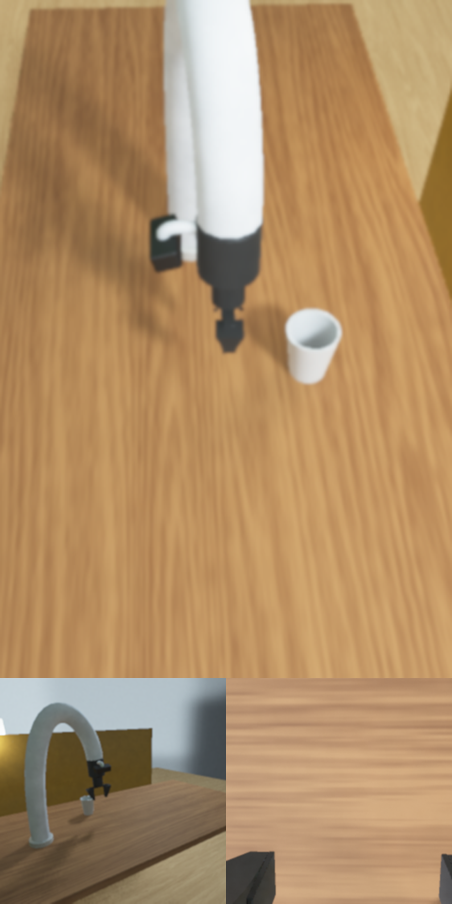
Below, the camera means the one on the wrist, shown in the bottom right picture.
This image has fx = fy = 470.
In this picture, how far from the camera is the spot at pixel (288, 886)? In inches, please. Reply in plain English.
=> The spot at pixel (288, 886) appears at a camera distance of 10.9 inches.
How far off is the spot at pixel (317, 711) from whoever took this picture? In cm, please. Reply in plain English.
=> The z-distance from the camera to the spot at pixel (317, 711) is 24.6 centimetres.
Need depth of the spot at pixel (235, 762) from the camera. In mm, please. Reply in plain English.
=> The spot at pixel (235, 762) appears at a camera distance of 258 millimetres.
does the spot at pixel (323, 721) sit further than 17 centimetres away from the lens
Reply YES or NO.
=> YES
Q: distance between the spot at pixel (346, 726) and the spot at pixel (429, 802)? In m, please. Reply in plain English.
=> The spot at pixel (346, 726) and the spot at pixel (429, 802) sit about 0.060 metres from each other.
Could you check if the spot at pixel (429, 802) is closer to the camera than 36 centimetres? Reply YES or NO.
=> YES
